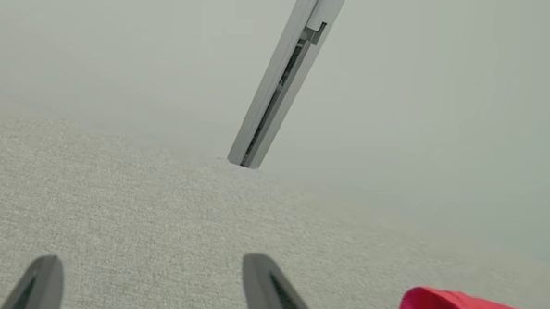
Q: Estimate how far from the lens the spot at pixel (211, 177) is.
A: approximately 0.428 m
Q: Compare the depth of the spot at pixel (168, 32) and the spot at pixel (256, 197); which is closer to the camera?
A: the spot at pixel (256, 197)
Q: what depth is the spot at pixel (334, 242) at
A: approximately 0.397 m
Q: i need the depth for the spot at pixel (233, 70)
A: approximately 0.812 m
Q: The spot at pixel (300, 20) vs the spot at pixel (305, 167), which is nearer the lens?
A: the spot at pixel (300, 20)
